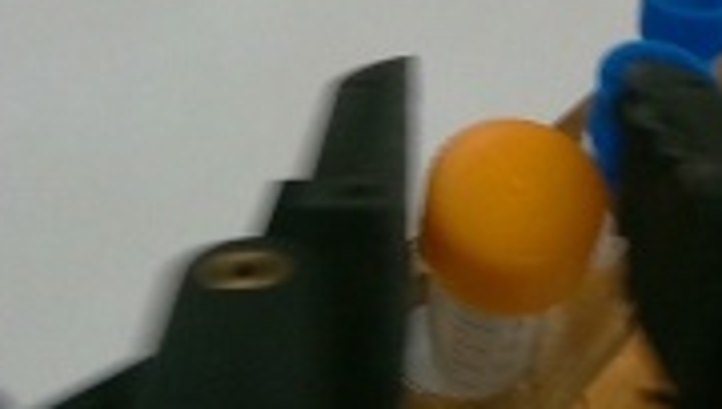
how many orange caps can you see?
there's one orange cap.

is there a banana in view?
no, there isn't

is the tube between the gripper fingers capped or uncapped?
it's capped

Which would the camera see as farther away: the orange-capped tube at (511, 250) or the surface at (26, 338)? Answer in a sentence.
The surface at (26, 338) is the farther one.

